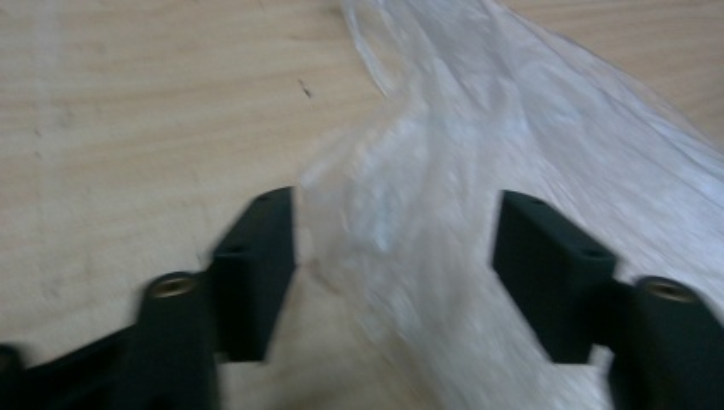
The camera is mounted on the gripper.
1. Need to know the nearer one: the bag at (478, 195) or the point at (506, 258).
the point at (506, 258)
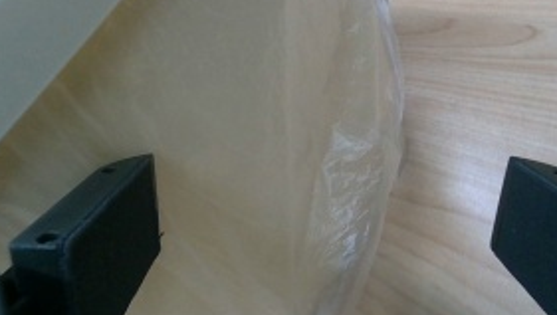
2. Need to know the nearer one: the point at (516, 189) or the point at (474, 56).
the point at (516, 189)
